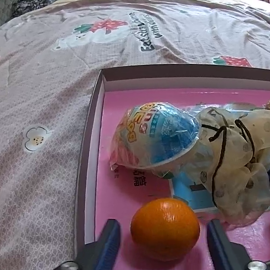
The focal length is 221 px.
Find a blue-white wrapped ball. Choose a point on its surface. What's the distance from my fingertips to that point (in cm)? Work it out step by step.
Where the fingertips would meet: at (165, 225), depth ≈ 13.1 cm
Blue-white wrapped ball: at (157, 137), depth ≈ 13.4 cm
Forward = object depth − fingertip depth = 13.4 − 13.1 = 0.3 cm
Right of the fingertips ≈ -0.5 cm
Down from the fingertips ≈ -5.3 cm
Straight-line distance = √(forward² + right² + down²) = √(0.3² + (-0.5)² + (-5.3)²) = 5.3 cm
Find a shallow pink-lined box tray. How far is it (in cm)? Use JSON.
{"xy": [92, 123], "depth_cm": 18.1}
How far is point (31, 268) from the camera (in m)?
0.117
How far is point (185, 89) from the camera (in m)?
0.252
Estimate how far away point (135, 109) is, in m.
0.145
